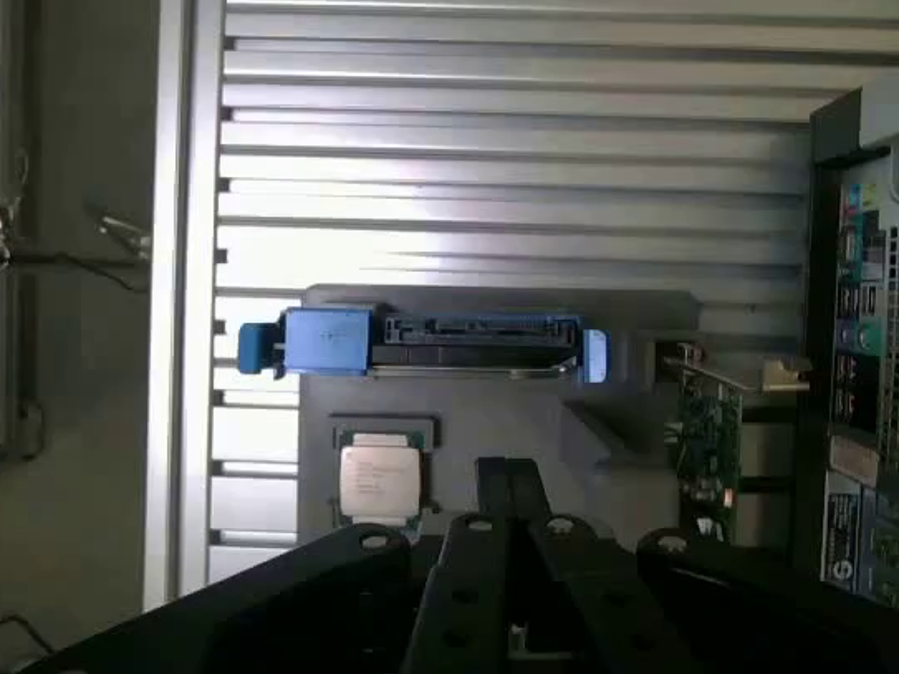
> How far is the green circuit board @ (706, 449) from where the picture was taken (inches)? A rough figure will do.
12 inches or so.
